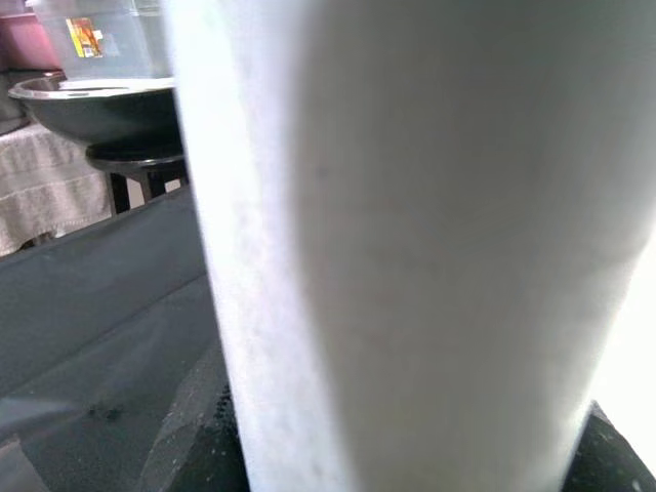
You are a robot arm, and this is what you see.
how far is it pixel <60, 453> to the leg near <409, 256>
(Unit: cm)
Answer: Somewhere around 19.8 centimeters.
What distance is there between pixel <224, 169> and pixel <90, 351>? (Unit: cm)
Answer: That's roughly 22.8 centimeters.
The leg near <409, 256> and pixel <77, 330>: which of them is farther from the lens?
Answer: I think pixel <77, 330>.
